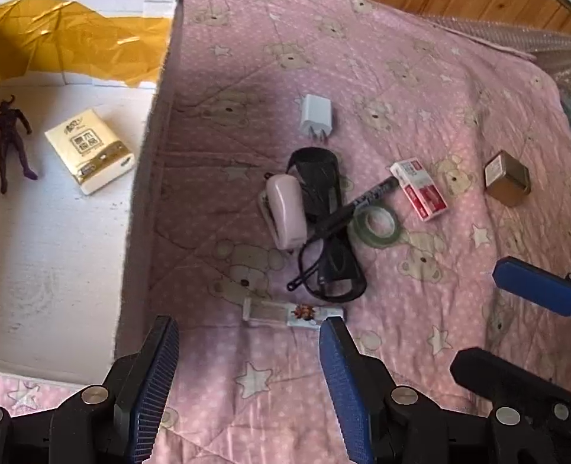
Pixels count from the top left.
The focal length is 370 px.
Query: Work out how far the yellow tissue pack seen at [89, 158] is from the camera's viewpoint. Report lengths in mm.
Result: 267 millimetres
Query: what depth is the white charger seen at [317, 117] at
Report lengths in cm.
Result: 36.7 centimetres
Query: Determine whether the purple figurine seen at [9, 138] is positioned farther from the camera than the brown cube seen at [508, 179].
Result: nope
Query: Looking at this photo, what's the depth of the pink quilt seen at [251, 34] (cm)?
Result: 43.6 centimetres
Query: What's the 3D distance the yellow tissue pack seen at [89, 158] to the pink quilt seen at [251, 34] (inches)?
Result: 11.4 inches
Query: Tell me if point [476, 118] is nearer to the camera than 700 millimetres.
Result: yep
